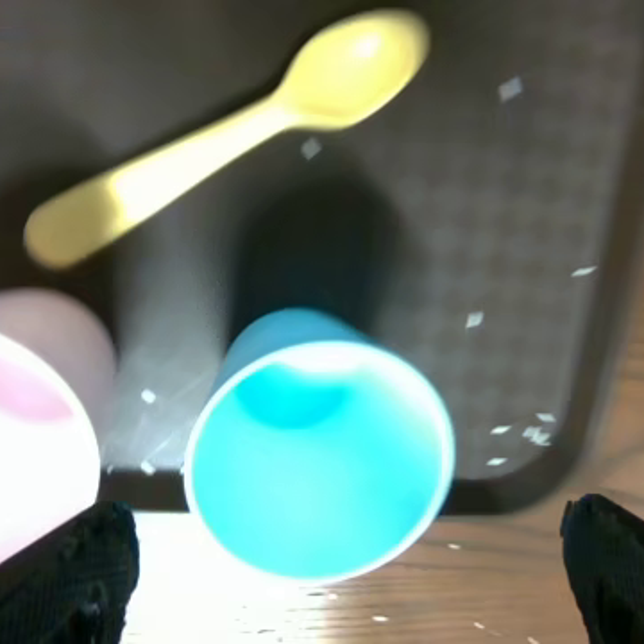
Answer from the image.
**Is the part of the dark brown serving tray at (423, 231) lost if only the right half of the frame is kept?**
no

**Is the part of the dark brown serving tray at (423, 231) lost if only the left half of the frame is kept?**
yes

